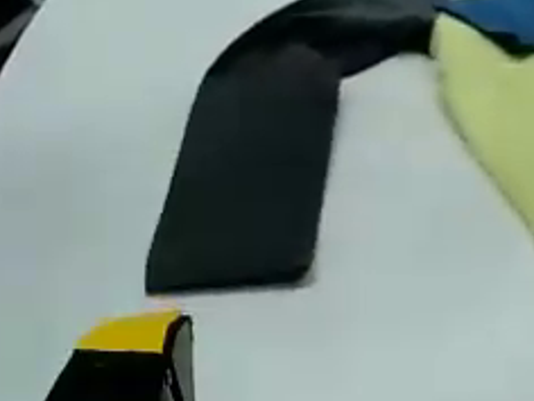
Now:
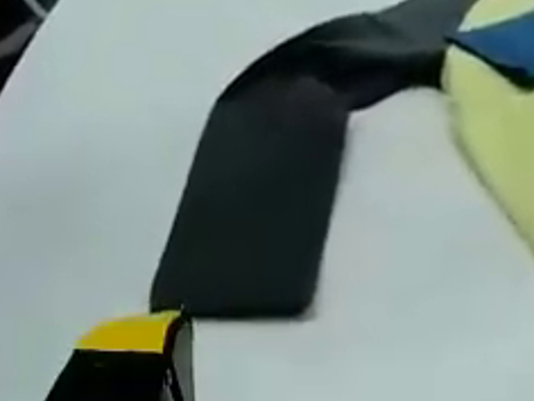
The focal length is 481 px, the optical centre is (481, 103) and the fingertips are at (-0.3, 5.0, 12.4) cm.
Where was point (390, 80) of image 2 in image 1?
[379, 47]
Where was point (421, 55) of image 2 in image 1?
[411, 22]
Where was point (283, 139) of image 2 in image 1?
[274, 108]
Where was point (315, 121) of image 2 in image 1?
[309, 87]
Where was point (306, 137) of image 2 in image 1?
[298, 105]
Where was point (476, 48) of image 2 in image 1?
[467, 16]
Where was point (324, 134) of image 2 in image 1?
[316, 101]
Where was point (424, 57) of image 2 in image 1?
[414, 24]
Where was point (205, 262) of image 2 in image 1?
[199, 237]
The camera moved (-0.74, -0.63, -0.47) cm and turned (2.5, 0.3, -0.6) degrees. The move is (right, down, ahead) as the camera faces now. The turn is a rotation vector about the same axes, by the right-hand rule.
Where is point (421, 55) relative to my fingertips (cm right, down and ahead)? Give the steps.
Same point in image 1: (411, 22)
Lens distortion: too large to triangulate
Depth ≈ 34.3 cm
Right of the camera = (x - centre x) · depth / focal length = (421 - 481) · 34.3 / 481 = -4.3 cm
Down from the camera = (y - centre y) · depth / focal length = (55 - 103) · 34.3 / 481 = -3.4 cm
From the fingertips = (right, down, depth) - fingertips = (-4.3, -3.4, 34.3) - (-0.3, 5.0, 12.4) = (-4.0, -8.4, 21.9) cm
If I closed now, would that point be between the fingertips? no
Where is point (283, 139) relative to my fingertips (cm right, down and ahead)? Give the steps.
Same point in image 1: (274, 108)
Lens distortion: too large to triangulate
Depth ≈ 27.8 cm
Right of the camera ≈ -12.2 cm
Down from the camera ≈ 2.2 cm
From the fingertips = (right, down, depth) - fingertips = (-12.2, 2.2, 27.8) - (-0.3, 5.0, 12.4) = (-11.9, -2.8, 15.4) cm
If I closed now, would that point be between the fingertips? no
